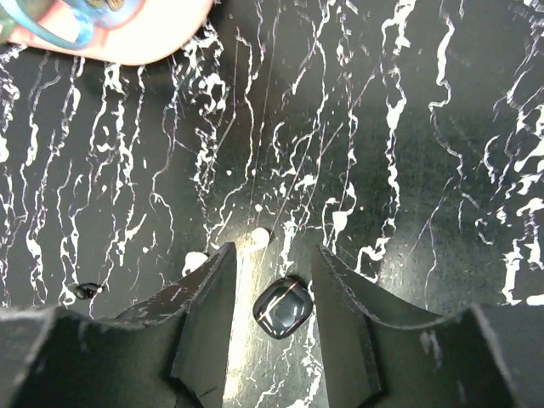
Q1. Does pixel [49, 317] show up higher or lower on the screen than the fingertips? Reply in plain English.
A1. Pixel [49, 317] is lower in the image.

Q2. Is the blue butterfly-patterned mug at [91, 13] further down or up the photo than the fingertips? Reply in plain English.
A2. The blue butterfly-patterned mug at [91, 13] is further up in the photo.

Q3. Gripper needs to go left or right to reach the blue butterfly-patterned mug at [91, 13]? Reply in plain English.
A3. Relative to the gripper, the blue butterfly-patterned mug at [91, 13] is on the left.

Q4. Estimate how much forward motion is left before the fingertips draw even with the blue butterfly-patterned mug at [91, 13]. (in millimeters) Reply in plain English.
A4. The approach depth from the fingertips to the blue butterfly-patterned mug at [91, 13] is about 275 millimeters.

